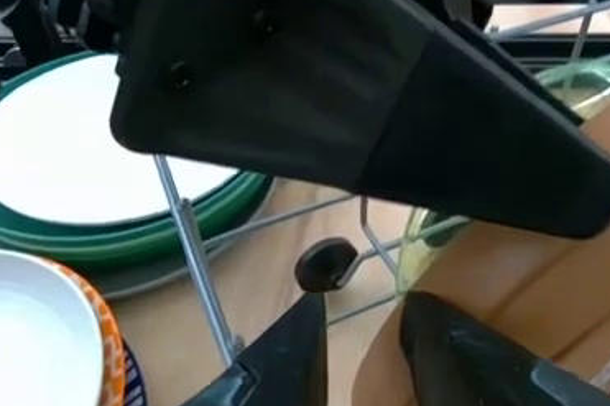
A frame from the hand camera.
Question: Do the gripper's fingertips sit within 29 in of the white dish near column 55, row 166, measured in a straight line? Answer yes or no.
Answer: Yes.

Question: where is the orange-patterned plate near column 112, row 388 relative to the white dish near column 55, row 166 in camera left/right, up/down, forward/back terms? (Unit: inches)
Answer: 3.5 right / 5.1 down / 4.8 back

